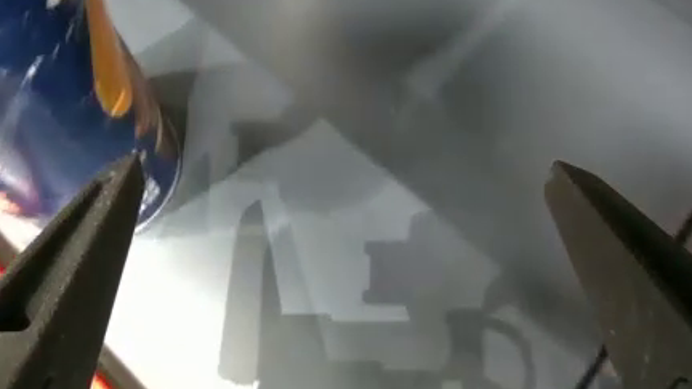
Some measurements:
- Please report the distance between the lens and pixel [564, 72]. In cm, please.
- Estimated at 24.9 centimetres.
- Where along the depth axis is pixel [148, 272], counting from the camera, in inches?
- Depth: 8.2 inches.
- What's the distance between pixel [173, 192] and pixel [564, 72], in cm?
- I get 18.6 centimetres.
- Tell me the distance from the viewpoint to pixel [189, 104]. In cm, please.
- It's about 23.2 centimetres away.
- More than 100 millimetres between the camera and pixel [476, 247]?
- yes
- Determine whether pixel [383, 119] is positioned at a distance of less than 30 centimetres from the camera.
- yes
